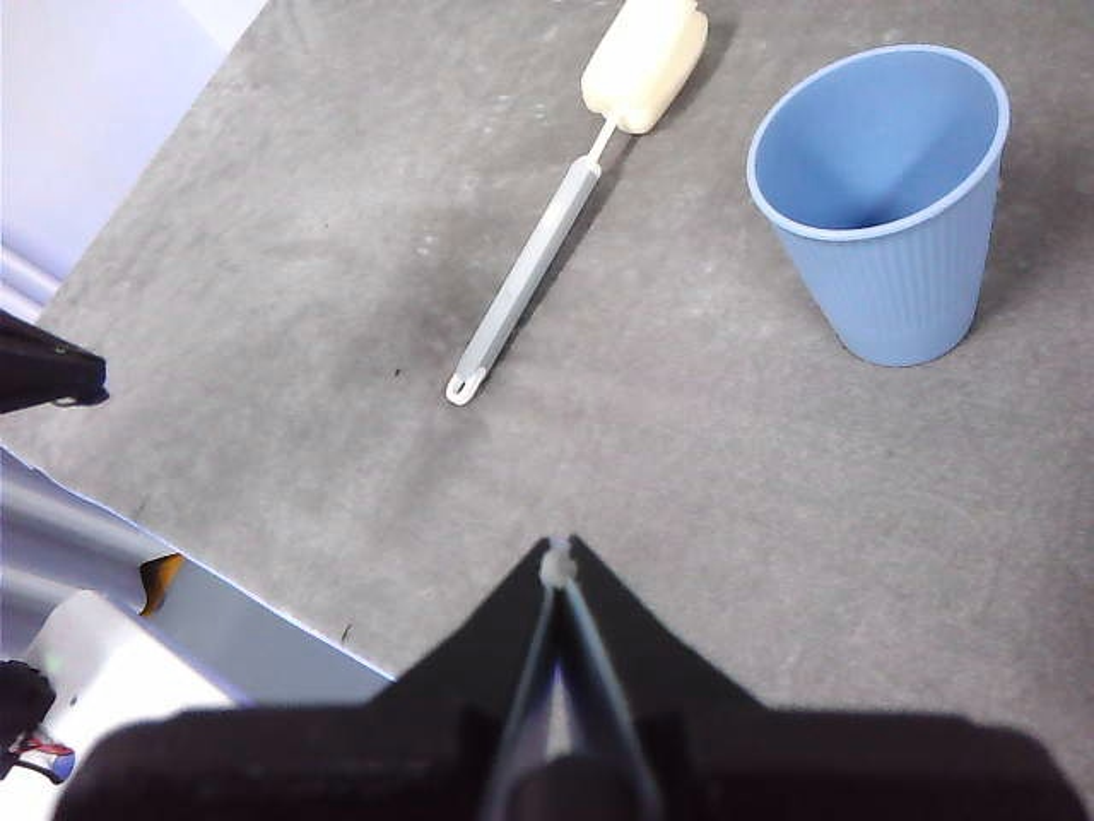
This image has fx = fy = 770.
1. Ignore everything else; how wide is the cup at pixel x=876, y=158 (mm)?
81 mm
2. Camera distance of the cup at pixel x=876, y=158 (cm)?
30.9 cm
